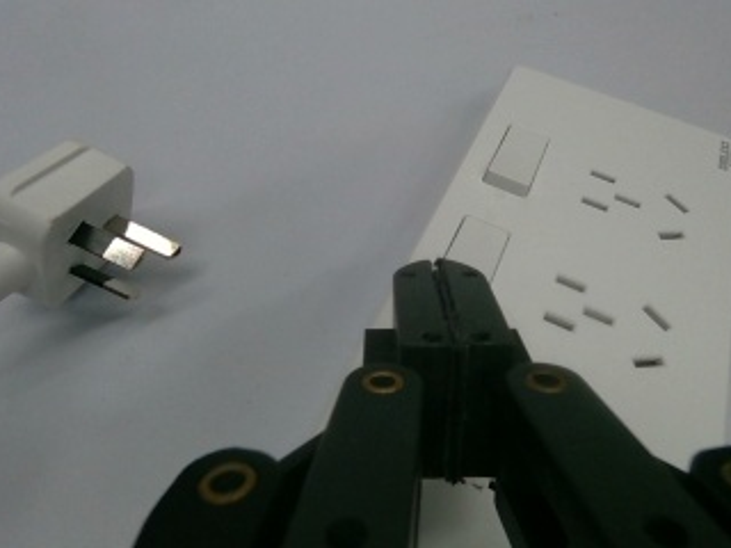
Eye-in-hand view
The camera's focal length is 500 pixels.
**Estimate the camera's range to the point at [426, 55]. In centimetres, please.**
Close to 22.0cm.

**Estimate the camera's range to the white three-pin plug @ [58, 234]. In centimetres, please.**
Close to 11.7cm.

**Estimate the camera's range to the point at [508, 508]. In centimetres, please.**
Close to 7.3cm.

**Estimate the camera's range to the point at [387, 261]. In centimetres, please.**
Close to 16.1cm.

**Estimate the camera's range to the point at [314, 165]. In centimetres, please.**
Close to 18.1cm.

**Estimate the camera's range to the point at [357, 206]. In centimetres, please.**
Close to 17.2cm.

